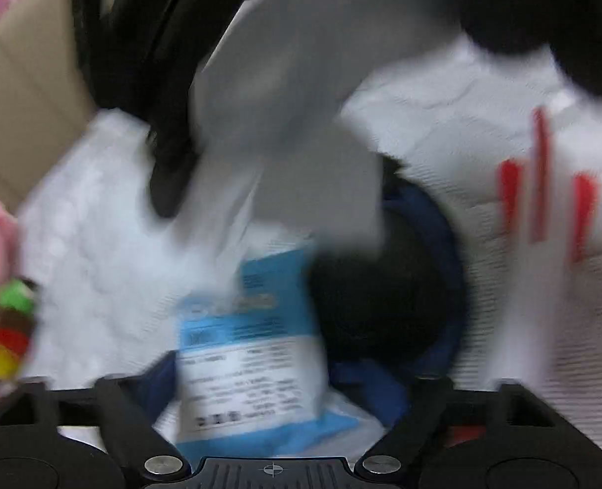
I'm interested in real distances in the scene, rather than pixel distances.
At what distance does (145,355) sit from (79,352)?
0.088 meters

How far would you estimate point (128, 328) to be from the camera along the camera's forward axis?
25.4 centimetres

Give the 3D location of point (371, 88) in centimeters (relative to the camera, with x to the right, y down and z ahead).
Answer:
(6.1, -13.4, 29.6)

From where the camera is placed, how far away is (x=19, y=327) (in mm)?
269

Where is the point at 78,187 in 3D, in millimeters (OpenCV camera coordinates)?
(-325, -89, 471)

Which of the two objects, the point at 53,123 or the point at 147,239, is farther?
the point at 53,123

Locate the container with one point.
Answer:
(391, 288)

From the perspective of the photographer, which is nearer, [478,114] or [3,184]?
[478,114]

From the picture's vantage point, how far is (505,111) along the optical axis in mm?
222

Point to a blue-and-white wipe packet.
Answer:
(252, 352)

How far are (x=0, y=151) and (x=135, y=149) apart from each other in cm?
36.5

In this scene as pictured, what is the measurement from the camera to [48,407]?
2.67 inches

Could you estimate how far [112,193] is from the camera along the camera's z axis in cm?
39.8

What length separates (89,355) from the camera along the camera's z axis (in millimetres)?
256

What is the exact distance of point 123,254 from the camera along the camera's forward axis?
12.35 inches

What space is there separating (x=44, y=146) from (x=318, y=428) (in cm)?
71.9

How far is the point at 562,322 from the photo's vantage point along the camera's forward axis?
13.7 cm

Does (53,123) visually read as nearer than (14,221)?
No

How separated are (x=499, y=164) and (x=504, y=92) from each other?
0.078 metres
